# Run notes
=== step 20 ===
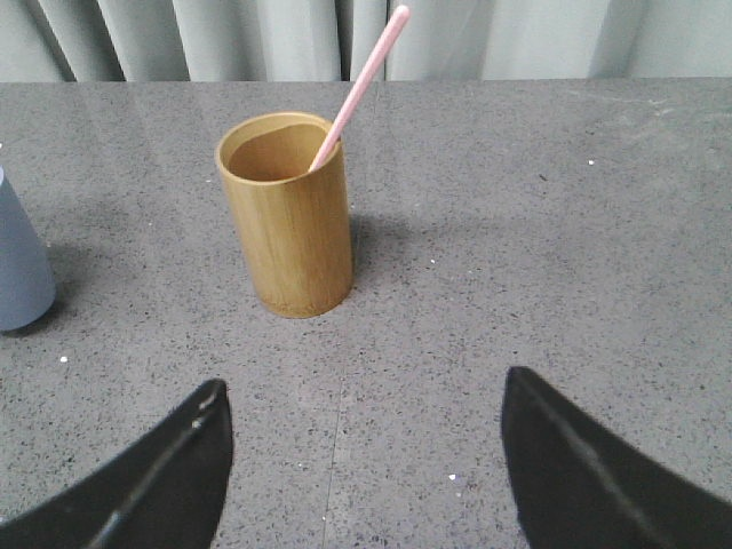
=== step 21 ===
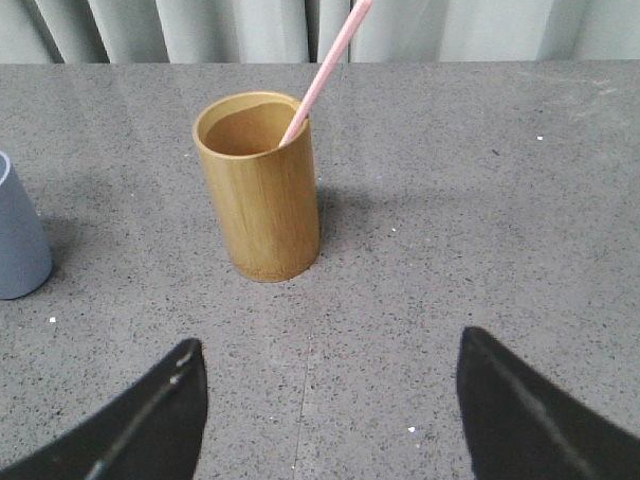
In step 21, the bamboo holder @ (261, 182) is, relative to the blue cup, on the right.
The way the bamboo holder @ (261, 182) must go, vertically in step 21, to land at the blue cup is down.
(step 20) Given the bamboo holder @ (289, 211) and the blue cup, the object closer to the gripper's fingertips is the bamboo holder.
